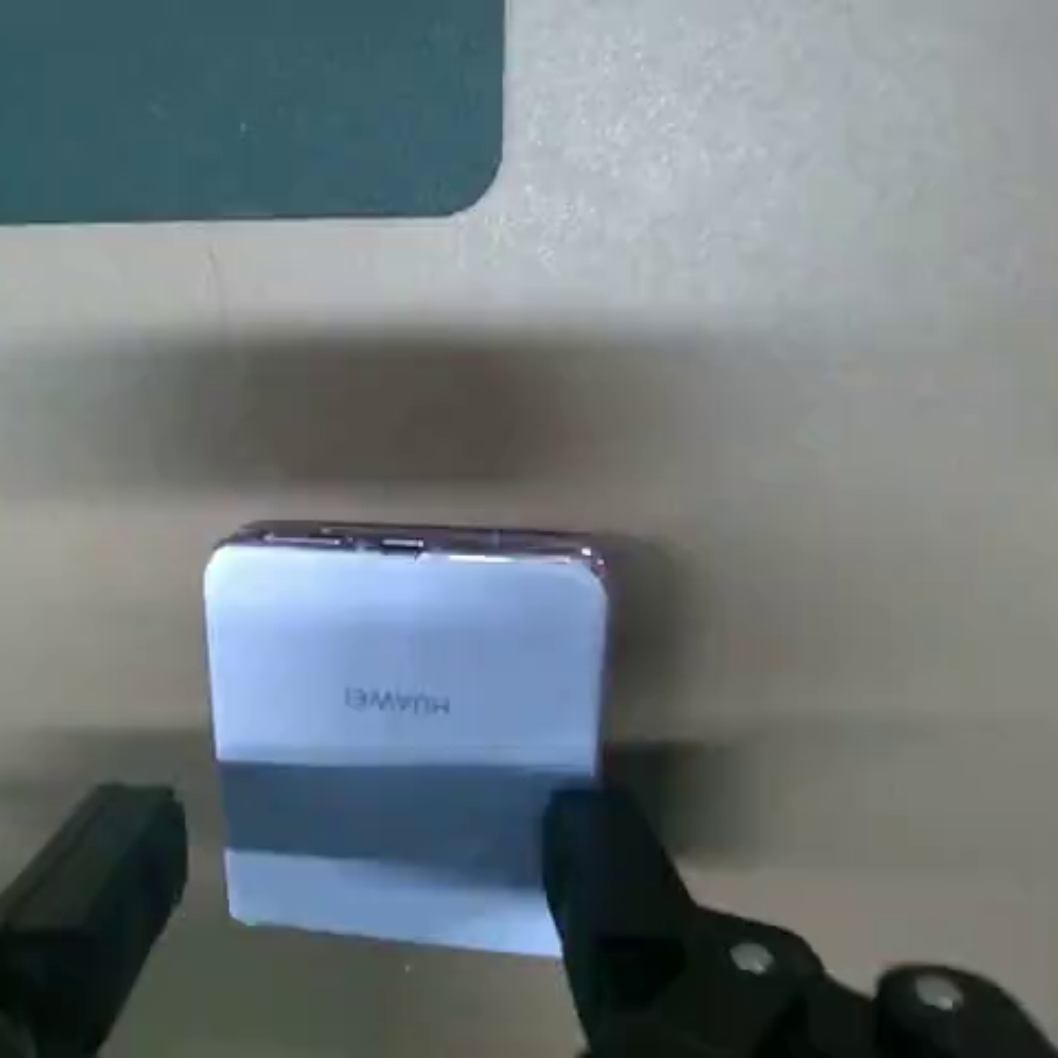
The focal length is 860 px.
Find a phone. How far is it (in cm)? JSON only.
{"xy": [406, 673], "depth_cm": 14.6}
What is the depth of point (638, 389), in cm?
15.1
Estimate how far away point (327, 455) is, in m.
0.161
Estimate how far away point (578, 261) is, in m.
0.146
